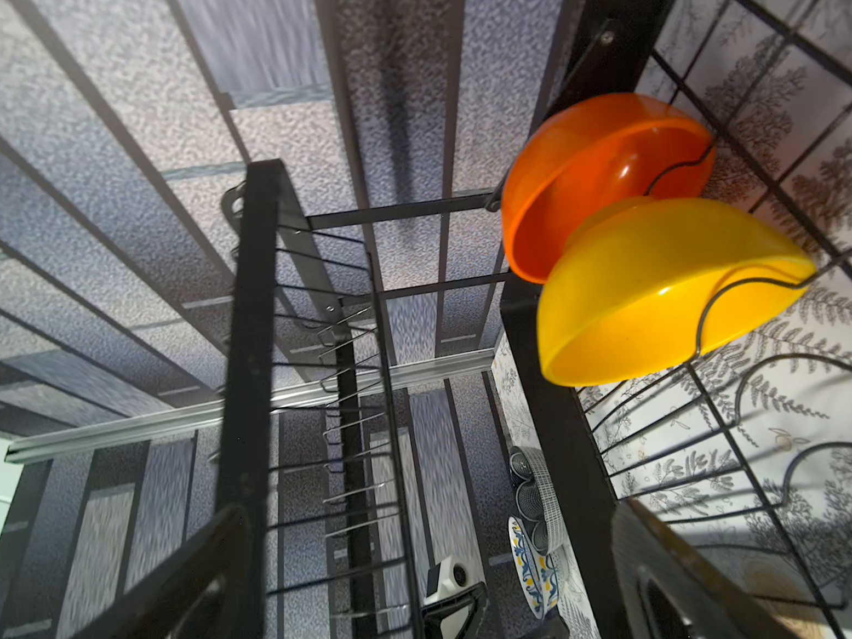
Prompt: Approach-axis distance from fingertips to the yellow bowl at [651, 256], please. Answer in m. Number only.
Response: 0.068

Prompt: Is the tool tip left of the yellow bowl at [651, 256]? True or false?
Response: true

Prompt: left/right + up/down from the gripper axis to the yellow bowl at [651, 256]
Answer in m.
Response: right: 0.081 and up: 0.045

